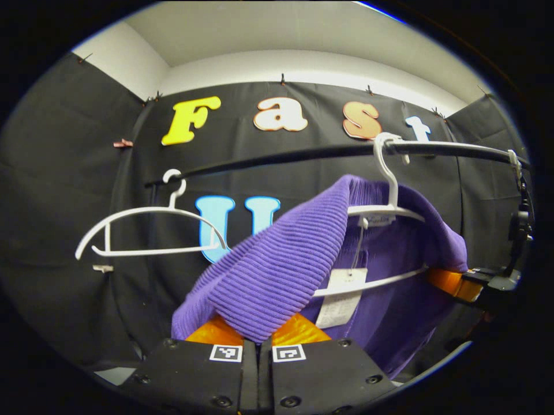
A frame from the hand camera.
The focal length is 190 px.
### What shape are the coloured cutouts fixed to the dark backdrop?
Letters of the alphabet

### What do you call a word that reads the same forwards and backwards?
A palindrome

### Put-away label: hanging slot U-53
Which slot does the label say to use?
Slot U-53

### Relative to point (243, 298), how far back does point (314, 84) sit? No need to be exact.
69 cm

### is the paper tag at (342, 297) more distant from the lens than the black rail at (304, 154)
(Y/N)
N

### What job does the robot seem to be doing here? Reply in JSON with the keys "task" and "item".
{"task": "handling clothing on a hanger at a rail", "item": "purple garment"}

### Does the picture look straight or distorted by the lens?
It has a strong fisheye distortion, with curved lines and dark corners.

